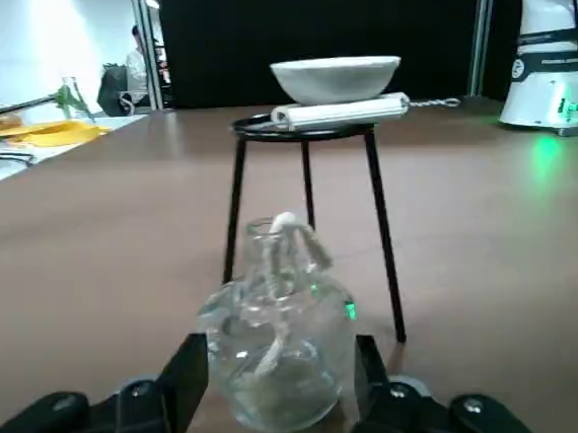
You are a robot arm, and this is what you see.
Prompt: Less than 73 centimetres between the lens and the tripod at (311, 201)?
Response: Yes

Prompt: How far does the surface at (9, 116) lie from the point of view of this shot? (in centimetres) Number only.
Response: 103.9

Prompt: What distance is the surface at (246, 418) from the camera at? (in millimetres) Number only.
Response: 178

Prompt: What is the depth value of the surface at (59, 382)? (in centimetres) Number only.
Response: 21.9

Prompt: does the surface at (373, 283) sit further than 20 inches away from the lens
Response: No

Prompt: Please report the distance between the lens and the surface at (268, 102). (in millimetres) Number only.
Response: 1415

